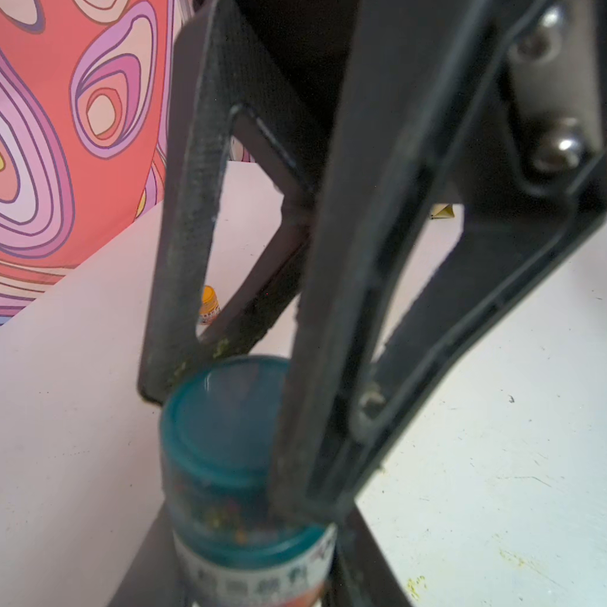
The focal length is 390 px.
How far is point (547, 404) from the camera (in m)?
0.345
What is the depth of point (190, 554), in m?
0.068
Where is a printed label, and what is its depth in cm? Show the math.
Pixel: (267, 587)
Endpoints: (187, 573), (330, 564)
Size in the image = √((330 − 187)² + (573 − 564)²) = 143 px
Physical size ≈ 2.6 cm
Distance = focal length × physical size / size in the image = 390 × 2.6 / 143 = 7.1 cm
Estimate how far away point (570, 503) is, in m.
0.288
